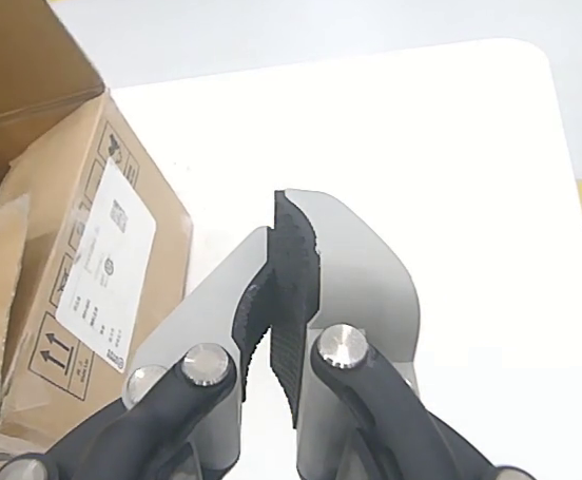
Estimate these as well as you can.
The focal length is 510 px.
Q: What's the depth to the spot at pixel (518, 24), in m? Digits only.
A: 1.468
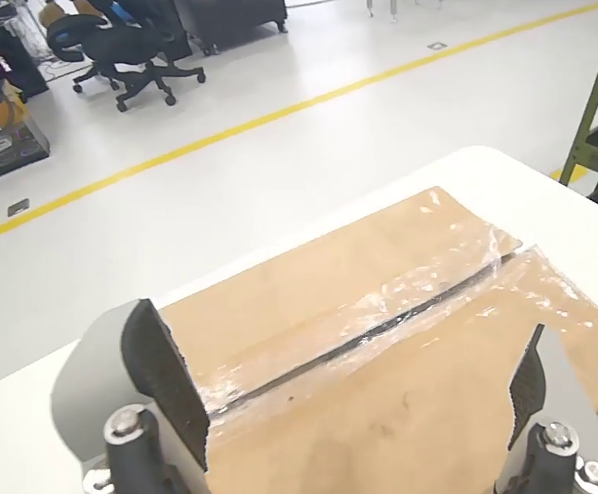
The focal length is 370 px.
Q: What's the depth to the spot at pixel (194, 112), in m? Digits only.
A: 2.628
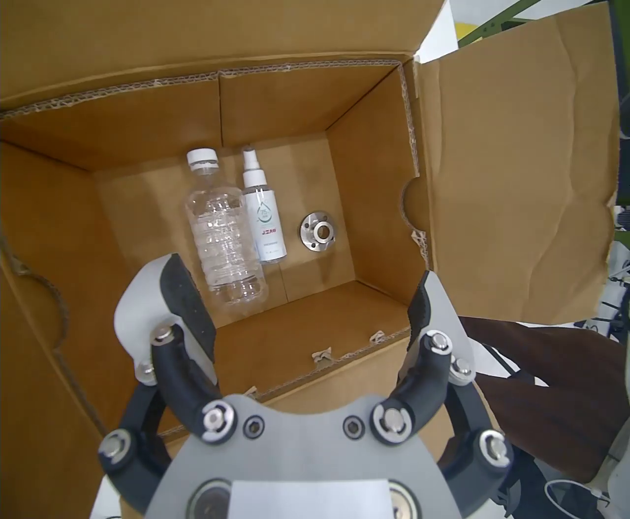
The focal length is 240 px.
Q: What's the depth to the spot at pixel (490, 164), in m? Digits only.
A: 0.168
